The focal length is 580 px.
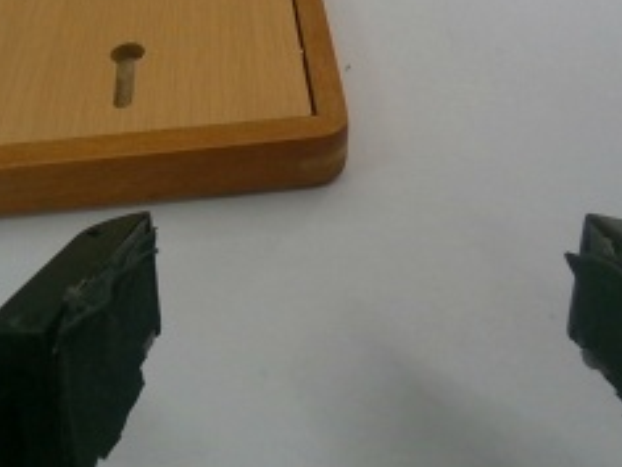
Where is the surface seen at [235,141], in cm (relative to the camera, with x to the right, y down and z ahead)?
(-2.0, -2.5, 15.4)

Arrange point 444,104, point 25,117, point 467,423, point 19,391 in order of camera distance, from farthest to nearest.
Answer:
point 444,104 > point 25,117 > point 467,423 > point 19,391

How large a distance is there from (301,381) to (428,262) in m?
0.05

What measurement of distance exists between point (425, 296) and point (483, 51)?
10.5 centimetres

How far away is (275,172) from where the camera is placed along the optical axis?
163 millimetres

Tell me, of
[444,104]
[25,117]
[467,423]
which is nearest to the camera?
[467,423]

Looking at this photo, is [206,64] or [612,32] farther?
[612,32]

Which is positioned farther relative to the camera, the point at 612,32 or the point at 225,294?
the point at 612,32

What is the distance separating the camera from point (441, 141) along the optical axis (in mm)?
182

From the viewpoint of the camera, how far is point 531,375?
0.458 ft

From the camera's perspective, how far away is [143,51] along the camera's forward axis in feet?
0.57

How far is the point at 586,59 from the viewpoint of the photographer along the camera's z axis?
0.667ft

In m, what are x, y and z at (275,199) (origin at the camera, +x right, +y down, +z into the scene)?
(-0.010, -0.010, 0.169)

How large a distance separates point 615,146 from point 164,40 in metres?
0.15

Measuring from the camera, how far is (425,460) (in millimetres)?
129

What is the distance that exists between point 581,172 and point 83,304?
15.4 cm

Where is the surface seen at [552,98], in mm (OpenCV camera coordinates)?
(82, -46, 192)

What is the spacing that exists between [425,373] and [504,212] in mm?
56

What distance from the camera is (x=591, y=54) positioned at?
204mm

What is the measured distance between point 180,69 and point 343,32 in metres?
0.07

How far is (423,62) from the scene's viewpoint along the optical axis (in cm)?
20.3

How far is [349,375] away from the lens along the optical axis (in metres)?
0.14

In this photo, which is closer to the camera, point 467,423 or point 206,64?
point 467,423
